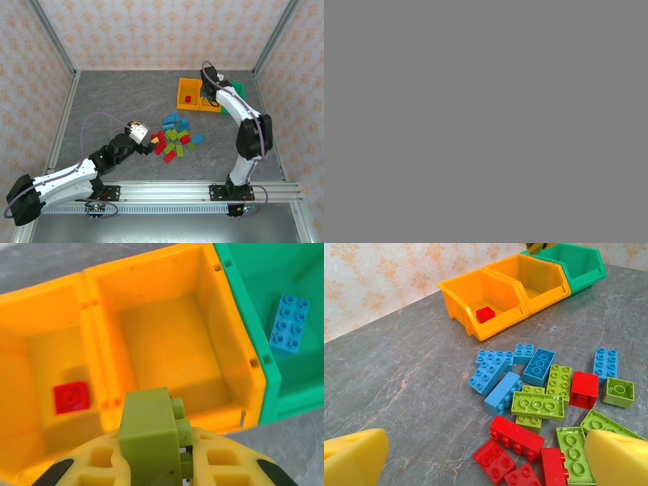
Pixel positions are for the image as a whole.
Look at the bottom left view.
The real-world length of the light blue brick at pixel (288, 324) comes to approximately 6.7 cm.
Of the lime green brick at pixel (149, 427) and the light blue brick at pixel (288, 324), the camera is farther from the light blue brick.
